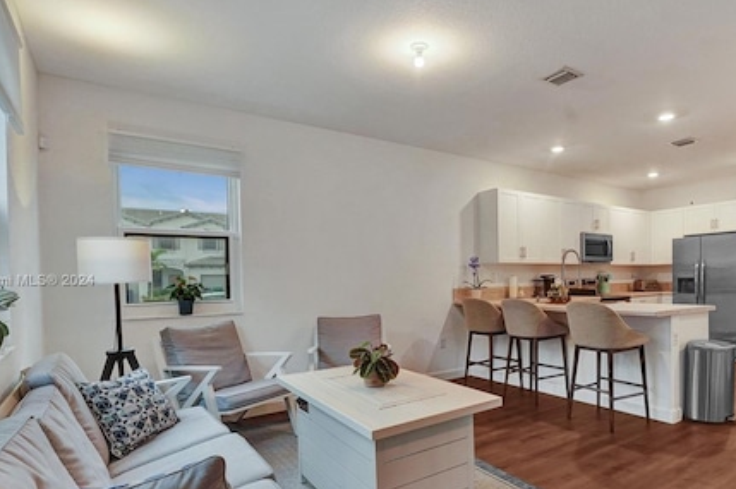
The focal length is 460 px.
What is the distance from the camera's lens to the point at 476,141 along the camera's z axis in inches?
182

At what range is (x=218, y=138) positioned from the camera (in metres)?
3.90

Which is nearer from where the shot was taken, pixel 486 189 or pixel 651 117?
pixel 651 117

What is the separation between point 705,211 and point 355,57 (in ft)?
17.9

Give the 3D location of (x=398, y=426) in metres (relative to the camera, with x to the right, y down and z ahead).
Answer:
(0.13, 0.73, 1.76)

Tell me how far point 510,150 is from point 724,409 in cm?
312

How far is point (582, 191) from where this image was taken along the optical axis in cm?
623

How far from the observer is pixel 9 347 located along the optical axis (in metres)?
2.13

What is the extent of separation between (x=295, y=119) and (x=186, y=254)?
1.45m

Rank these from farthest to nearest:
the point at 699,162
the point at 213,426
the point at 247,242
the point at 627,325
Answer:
the point at 699,162 > the point at 247,242 > the point at 627,325 > the point at 213,426

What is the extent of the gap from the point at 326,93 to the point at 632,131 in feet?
9.30

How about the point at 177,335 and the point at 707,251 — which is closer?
the point at 177,335

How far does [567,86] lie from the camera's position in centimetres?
324

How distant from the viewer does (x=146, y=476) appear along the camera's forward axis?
6.10 ft

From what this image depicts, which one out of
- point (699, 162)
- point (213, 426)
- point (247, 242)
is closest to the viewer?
point (213, 426)

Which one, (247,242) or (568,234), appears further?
(568,234)

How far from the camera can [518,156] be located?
516 cm

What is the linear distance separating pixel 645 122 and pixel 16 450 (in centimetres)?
457

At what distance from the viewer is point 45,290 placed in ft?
10.9

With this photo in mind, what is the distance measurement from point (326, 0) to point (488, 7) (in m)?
0.81

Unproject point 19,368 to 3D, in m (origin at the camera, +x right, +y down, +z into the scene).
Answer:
(-1.70, 0.63, 2.45)

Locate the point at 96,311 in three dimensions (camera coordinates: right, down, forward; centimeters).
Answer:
(-187, 49, 344)

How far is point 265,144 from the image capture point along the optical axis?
4.08 m
